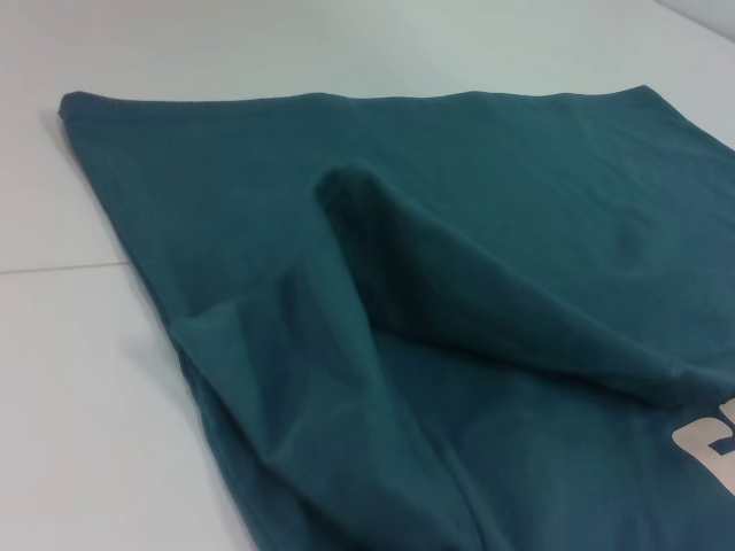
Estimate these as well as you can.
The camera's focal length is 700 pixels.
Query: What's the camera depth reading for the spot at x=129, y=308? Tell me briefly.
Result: The z-distance from the camera to the spot at x=129, y=308 is 311 mm.
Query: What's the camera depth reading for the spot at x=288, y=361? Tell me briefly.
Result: The z-distance from the camera to the spot at x=288, y=361 is 299 mm.
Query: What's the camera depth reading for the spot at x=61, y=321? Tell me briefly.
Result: The z-distance from the camera to the spot at x=61, y=321 is 296 mm.
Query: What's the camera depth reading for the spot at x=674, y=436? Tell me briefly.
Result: The z-distance from the camera to the spot at x=674, y=436 is 314 mm.
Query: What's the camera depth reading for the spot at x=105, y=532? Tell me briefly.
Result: The z-distance from the camera to the spot at x=105, y=532 is 227 mm.
